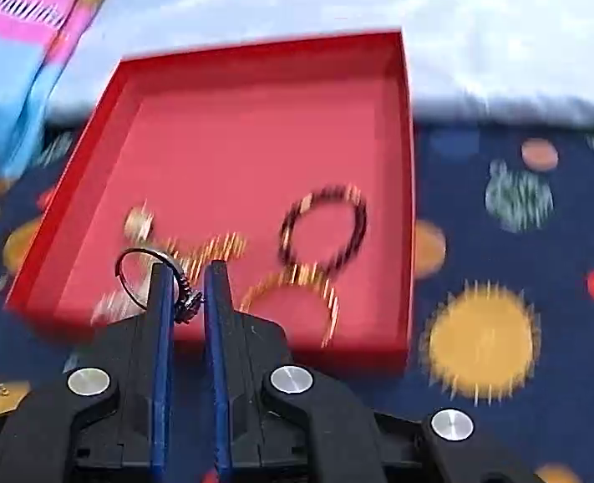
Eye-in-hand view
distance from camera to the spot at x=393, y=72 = 39.2 centimeters
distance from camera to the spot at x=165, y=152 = 40.1 centimeters
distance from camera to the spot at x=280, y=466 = 7.3 centimeters
